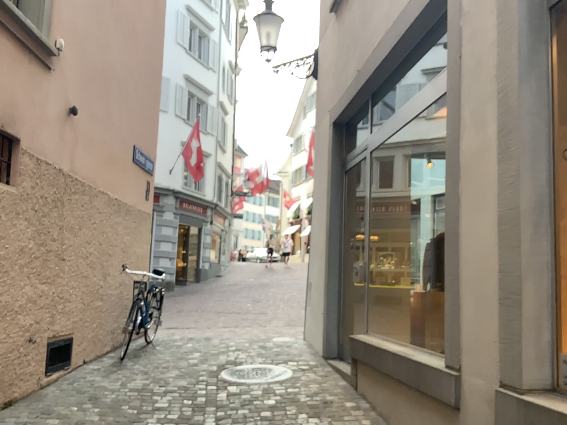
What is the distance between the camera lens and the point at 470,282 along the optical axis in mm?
3027

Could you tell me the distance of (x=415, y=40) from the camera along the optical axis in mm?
4373

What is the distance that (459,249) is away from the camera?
3.18 meters

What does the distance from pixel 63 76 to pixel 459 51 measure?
10.9 ft

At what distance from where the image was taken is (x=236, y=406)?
4543 millimetres

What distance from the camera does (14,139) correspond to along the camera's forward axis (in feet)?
14.2

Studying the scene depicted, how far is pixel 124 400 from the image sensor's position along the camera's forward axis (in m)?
4.59

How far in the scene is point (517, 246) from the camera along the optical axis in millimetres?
2607

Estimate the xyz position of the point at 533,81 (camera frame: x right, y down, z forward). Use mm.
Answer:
(1120, -584, 2617)

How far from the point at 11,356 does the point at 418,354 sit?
9.56ft

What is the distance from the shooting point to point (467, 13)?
10.7 ft

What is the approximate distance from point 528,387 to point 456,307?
2.39 ft

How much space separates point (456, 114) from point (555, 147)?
79 centimetres

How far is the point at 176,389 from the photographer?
4962 mm

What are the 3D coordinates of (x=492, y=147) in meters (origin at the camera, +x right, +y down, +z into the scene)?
(1.02, -0.32, 2.86)

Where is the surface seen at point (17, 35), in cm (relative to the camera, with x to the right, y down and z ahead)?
(-190, -127, 427)
